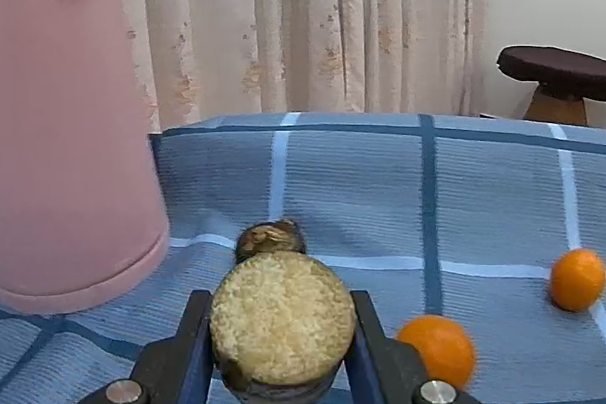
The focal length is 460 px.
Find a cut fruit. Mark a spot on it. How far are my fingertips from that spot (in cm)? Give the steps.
Where the fingertips would meet: pixel (273, 306), depth: about 13.1 cm
Cut fruit: pixel (281, 333), depth: about 9.9 cm
Ahead = object depth - fingertip depth = 9.9 - 13.1 = -3.2 cm
Right of the fingertips: about 0.2 cm
Down from the fingertips: about -0.2 cm
Total distance = sqrt(ahead^2 + right^2 + down^2) = sqrt((-3.2)^2 + 0.2^2 + (-0.2)^2) = 3.2 cm
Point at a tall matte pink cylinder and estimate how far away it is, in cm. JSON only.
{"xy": [38, 112], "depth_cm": 21.1}
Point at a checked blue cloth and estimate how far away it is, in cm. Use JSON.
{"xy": [495, 194], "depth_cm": 29.1}
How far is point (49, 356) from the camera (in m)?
0.216
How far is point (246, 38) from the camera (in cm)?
116.0
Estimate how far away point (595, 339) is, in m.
0.196
